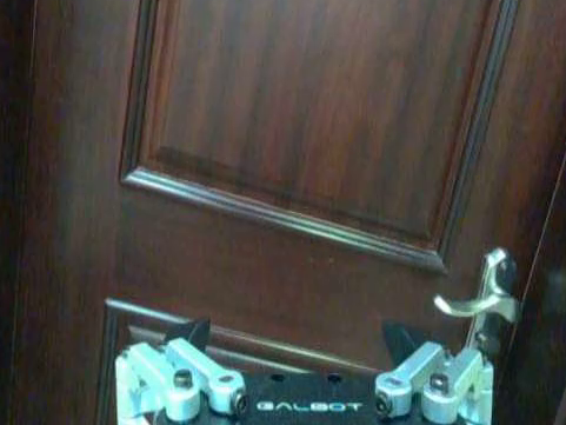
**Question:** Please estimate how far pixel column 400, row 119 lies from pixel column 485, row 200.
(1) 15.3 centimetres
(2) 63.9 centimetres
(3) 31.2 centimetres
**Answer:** 1

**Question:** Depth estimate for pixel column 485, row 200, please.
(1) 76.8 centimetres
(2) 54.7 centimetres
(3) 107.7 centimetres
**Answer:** 2

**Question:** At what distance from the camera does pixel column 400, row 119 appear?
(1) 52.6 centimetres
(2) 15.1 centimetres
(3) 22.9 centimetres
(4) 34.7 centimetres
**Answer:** 1

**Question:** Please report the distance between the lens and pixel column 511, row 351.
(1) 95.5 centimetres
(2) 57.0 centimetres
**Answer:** 2

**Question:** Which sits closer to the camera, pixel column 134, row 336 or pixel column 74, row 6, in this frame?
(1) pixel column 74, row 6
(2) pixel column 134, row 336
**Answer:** 1

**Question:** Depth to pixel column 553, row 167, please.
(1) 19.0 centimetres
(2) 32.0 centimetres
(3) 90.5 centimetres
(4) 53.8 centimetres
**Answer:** 4

